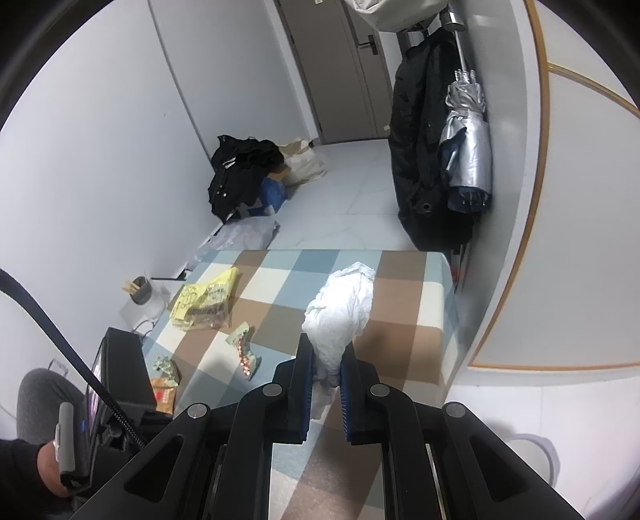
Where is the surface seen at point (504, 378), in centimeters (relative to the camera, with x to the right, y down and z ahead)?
(42.6, 24.1, 43.9)

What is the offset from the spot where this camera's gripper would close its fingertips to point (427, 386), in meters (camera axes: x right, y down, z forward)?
(0.090, 0.062, 0.065)

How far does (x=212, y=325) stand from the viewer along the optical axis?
315 mm

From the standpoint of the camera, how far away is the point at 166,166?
3.073 feet

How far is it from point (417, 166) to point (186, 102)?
1.314 metres

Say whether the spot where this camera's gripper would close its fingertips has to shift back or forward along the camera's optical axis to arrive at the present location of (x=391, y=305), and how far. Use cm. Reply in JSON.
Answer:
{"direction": "forward", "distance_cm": 13.9}

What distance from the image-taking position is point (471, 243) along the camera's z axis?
45.2 cm

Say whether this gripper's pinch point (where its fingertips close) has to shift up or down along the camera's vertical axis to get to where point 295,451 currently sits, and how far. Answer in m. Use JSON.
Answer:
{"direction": "down", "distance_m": 0.123}

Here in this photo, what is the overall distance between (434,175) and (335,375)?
371 millimetres

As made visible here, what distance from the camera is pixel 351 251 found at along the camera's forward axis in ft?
1.148

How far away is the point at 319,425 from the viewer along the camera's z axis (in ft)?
0.651

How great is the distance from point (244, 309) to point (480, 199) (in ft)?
1.206

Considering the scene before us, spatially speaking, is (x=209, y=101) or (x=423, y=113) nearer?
(x=423, y=113)

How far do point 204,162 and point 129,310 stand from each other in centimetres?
87.9

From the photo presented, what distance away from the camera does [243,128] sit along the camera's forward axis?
137.6 cm

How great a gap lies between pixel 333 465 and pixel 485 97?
47.3 cm

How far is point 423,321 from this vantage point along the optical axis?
0.242m

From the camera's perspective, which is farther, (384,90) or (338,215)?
(384,90)

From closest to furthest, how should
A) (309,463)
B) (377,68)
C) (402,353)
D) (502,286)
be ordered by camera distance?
(309,463), (402,353), (502,286), (377,68)

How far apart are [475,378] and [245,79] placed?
2051 millimetres

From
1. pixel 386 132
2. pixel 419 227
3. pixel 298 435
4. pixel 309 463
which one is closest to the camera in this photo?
pixel 298 435

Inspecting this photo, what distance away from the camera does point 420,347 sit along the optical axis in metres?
0.223

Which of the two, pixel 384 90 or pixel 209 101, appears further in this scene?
pixel 384 90

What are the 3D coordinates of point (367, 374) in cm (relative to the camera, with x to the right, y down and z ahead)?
(1.5, 3.7, 8.7)

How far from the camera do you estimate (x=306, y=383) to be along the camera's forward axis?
80 mm

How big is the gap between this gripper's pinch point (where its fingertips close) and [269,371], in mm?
154

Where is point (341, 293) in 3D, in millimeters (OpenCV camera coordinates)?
(7, 7, 112)
